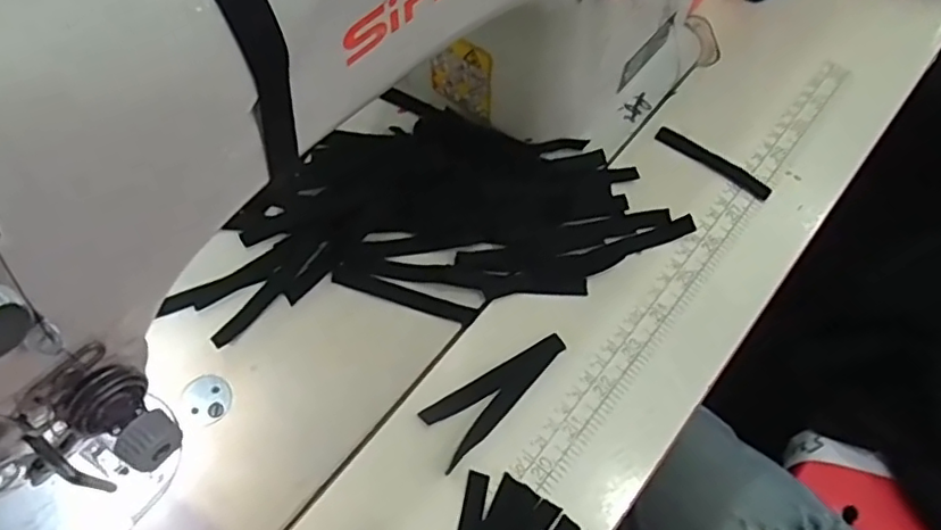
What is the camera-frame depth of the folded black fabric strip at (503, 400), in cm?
32.8
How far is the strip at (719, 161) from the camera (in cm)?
39.4
